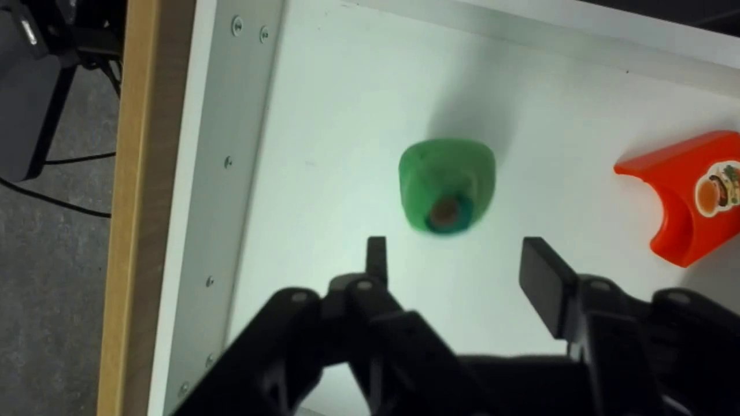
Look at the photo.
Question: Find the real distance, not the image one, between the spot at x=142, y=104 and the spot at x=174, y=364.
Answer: roughly 7.6 inches

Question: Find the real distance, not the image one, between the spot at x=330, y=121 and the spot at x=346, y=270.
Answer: roughly 4.9 inches

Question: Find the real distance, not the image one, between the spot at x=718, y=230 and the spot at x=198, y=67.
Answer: roughly 13.6 inches

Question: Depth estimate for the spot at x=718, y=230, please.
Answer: roughly 10.9 inches

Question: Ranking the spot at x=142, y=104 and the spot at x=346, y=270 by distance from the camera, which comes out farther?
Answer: the spot at x=346, y=270

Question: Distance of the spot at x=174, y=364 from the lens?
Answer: roughly 12.5 inches

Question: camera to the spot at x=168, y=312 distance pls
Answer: roughly 11.5 inches

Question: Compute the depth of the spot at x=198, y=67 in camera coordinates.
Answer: roughly 10.1 inches

